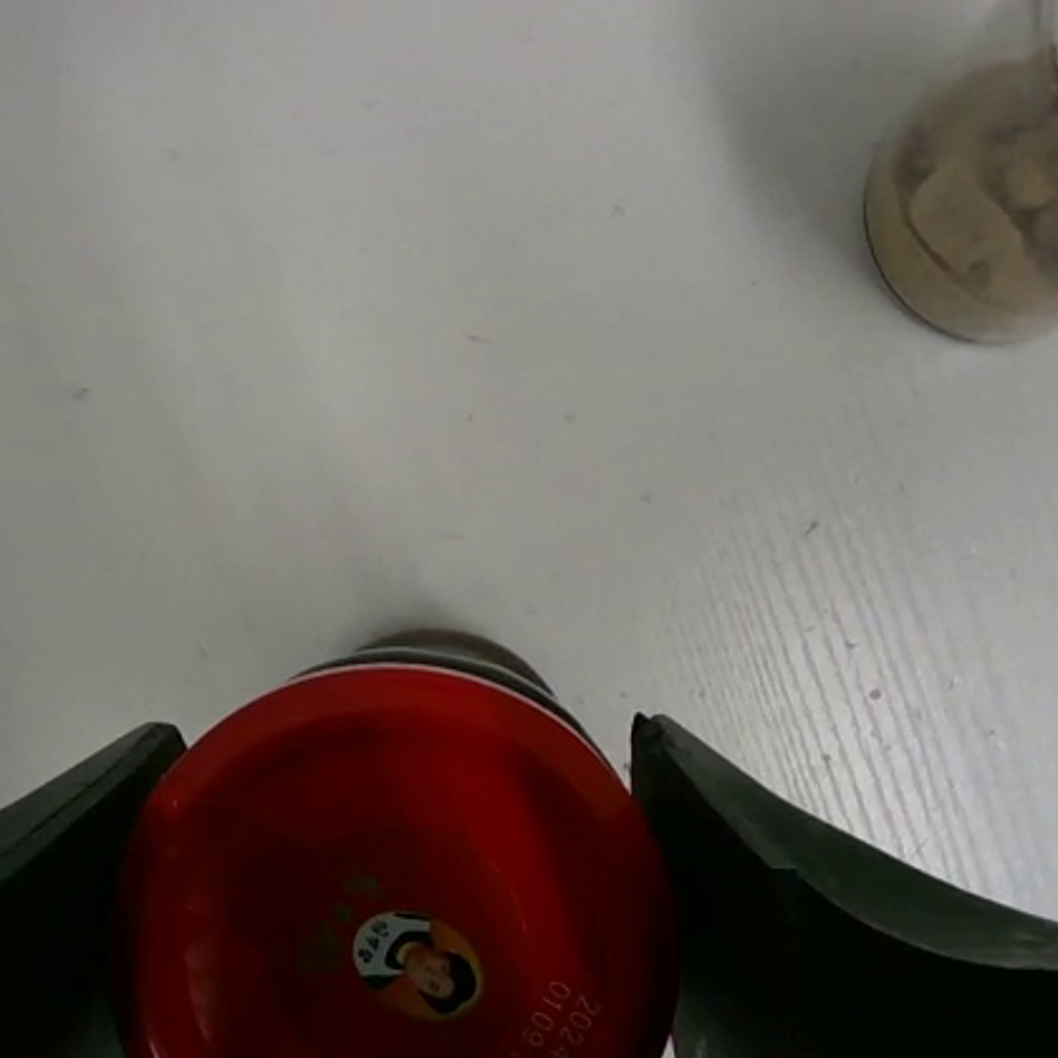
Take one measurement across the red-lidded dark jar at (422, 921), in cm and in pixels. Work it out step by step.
Physical size ≈ 6.0 cm
Edges: (119, 921), (672, 921)
Apparent size = 672 - 119 = 553 px
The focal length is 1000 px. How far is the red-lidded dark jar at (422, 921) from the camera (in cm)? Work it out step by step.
Distance from the camera = focal length × physical size / apparent size = 1000 × 6.0 / 553 = 10.8 cm
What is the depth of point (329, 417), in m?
0.244
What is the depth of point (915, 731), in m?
0.241
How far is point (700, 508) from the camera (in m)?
0.242
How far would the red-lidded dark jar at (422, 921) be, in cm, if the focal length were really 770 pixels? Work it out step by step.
Distance from the camera = focal length × physical size / apparent size = 770 × 6.0 / 553 = 8.4 cm
